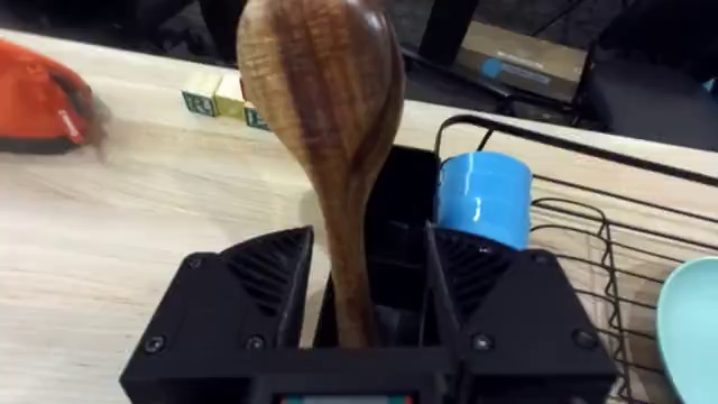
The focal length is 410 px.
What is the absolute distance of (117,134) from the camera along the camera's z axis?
0.384m

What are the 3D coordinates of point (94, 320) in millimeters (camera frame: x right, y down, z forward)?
(-201, 93, 305)

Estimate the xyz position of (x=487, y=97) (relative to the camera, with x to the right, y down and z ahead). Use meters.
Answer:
(0.515, -0.414, 1.714)

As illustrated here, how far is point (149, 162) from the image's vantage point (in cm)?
37.6

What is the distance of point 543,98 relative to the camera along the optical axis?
5.473 feet

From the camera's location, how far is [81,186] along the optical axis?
0.355 metres

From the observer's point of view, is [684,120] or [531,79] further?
[531,79]

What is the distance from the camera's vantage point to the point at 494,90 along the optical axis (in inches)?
64.66

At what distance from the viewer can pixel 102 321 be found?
306 mm

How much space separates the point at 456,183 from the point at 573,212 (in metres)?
0.164

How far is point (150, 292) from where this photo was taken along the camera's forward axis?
321mm

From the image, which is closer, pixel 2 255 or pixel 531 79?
pixel 2 255

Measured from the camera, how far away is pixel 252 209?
14.46 inches

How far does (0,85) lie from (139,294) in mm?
192

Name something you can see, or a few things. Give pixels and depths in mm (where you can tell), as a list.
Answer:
- brown wooden spoon (325, 101)
- blue cup (485, 200): 298 mm
- tall black box holder (404, 213): 300 mm

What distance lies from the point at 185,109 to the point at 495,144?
0.323 metres

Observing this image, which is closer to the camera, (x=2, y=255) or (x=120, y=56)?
(x=2, y=255)

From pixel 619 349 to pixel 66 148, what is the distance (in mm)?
514
